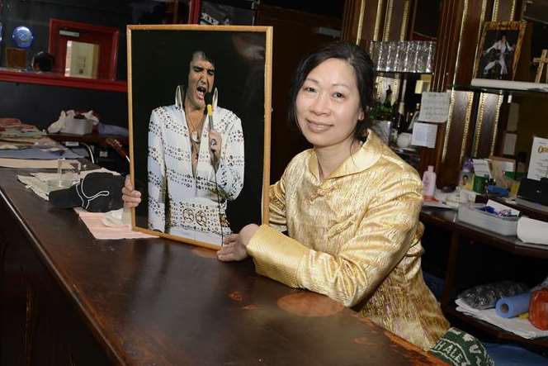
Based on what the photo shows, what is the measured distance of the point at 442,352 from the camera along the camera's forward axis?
132 cm

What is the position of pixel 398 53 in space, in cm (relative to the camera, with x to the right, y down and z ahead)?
(79, -82, 389)

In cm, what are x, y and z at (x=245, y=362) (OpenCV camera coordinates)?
(-5, 31, 105)

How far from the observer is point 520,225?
259cm

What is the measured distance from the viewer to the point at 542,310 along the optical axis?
2545mm

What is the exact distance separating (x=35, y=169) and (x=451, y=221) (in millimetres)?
1947

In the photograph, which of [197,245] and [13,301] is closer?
[197,245]

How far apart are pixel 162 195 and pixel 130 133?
0.74 ft

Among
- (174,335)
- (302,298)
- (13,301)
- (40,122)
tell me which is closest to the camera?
(174,335)

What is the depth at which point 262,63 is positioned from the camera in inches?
61.2

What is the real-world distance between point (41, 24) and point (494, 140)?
7.67m

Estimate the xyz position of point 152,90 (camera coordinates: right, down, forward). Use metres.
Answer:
(-0.36, -0.27, 1.79)

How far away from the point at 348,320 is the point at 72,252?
73 cm

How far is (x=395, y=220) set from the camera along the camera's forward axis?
63.1 inches

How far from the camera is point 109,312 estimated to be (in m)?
1.20

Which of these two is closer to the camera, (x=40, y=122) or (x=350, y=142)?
(x=350, y=142)

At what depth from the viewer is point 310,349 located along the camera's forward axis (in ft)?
3.69

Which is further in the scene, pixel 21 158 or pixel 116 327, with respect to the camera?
pixel 21 158

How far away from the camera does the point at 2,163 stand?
2.83 m

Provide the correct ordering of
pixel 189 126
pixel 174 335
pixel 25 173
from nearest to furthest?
1. pixel 174 335
2. pixel 189 126
3. pixel 25 173

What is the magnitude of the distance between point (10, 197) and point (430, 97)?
238 centimetres

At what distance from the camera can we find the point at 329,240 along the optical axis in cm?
178

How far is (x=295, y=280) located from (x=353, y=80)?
1.90 feet
